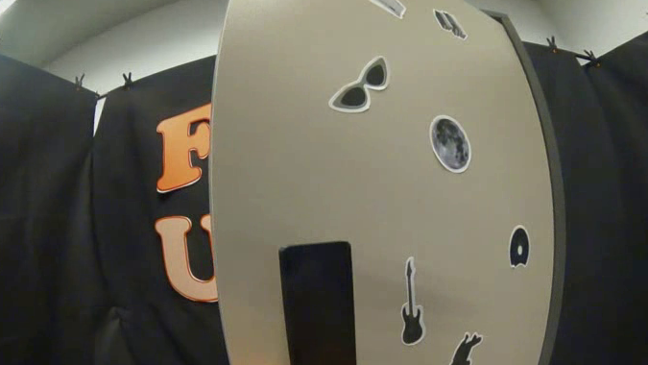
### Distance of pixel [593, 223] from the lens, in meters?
0.75

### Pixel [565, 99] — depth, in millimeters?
854

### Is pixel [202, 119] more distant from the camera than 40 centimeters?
Yes.

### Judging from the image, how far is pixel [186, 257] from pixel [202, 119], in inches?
18

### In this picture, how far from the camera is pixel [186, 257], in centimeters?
82

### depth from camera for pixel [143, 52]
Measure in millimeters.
1099

